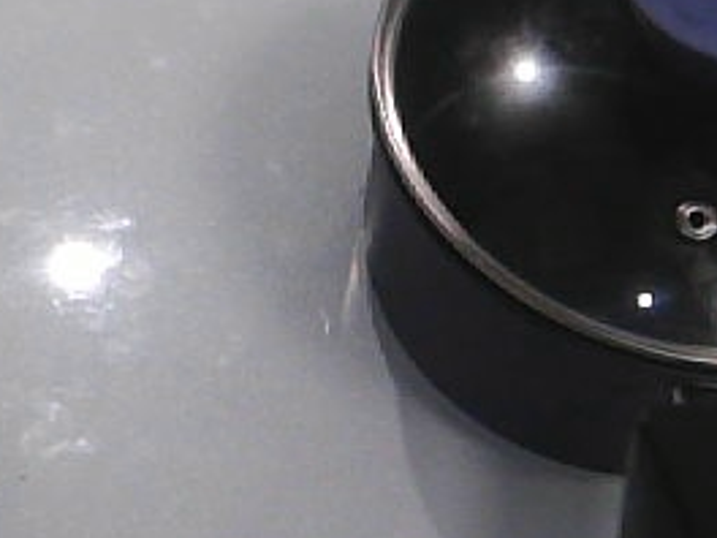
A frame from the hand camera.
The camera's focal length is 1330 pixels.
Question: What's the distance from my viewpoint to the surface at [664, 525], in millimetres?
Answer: approximately 101 mm

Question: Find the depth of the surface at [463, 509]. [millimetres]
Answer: approximately 397 mm

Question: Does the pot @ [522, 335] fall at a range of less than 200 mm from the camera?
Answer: no

